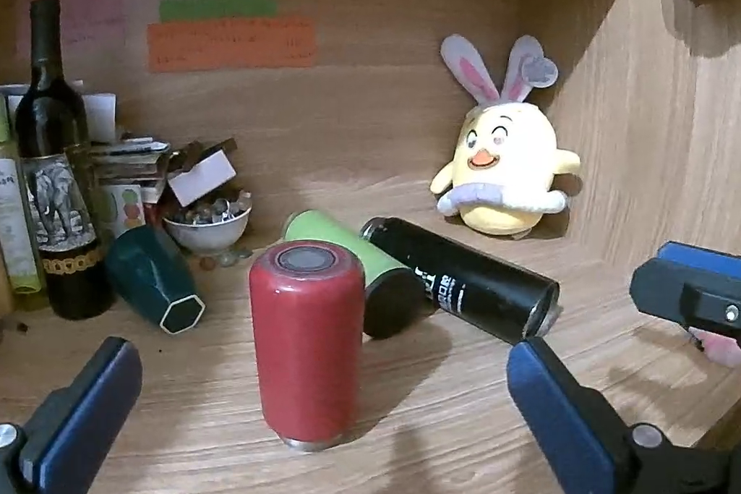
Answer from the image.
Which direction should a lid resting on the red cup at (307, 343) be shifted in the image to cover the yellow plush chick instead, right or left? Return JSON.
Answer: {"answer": "right"}
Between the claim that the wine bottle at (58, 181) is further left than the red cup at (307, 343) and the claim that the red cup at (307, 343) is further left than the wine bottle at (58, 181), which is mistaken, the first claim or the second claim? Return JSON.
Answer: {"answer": "the second claim"}
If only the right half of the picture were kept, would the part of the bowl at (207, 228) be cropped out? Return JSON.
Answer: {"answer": "yes"}
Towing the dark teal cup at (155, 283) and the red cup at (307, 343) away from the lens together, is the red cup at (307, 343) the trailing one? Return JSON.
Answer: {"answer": "yes"}
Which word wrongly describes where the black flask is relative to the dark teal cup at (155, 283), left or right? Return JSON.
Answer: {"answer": "left"}
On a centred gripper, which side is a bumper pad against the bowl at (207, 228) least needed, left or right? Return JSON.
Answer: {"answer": "right"}
